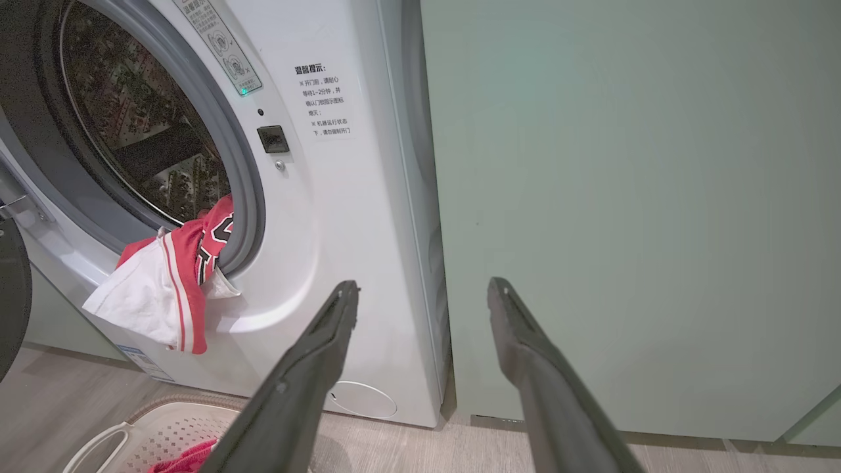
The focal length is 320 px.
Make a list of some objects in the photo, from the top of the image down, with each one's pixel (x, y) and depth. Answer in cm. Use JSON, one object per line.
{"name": "white washing machine", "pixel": [121, 121], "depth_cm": 49.5}
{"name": "light green cabinet", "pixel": [658, 182], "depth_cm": 21.2}
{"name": "red cloth", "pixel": [192, 250], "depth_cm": 37.4}
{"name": "beige plastic laundry basket", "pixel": [166, 427], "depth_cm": 46.5}

